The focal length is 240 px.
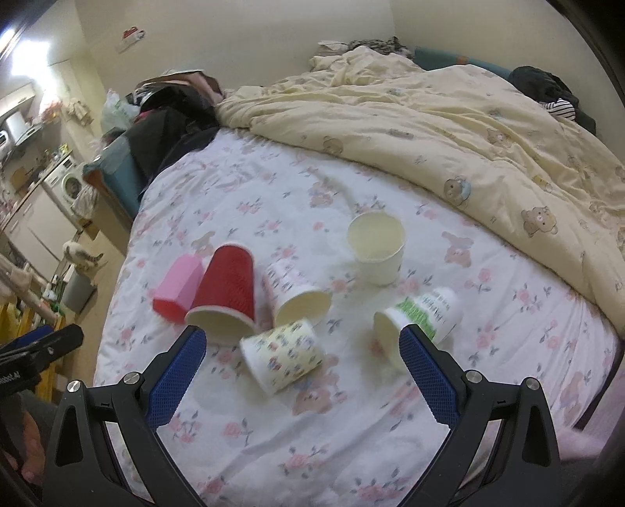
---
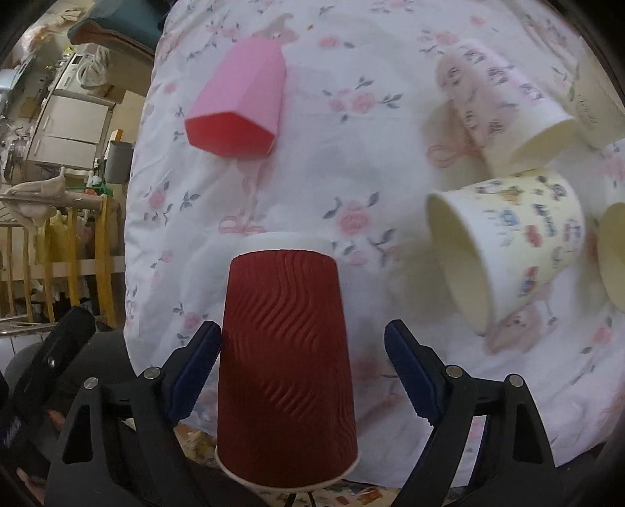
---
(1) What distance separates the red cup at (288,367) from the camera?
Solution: 93 millimetres.
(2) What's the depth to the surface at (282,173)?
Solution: 164 millimetres.
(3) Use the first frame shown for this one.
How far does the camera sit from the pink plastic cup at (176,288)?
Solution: 300 millimetres.
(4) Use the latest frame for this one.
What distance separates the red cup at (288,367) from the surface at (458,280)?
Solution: 100 millimetres.
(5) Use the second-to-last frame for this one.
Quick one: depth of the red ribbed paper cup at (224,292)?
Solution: 261 millimetres.
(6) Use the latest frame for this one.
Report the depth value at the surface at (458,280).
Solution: 113 millimetres.
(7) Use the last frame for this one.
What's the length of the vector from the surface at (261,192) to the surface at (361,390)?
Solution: 156 millimetres.
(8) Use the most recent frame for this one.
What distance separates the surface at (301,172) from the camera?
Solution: 159 millimetres.
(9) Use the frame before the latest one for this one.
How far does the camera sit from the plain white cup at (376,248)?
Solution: 287 millimetres.
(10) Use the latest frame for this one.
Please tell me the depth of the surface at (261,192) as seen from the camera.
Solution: 171 millimetres.
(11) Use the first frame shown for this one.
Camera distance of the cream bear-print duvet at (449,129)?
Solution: 417 millimetres.
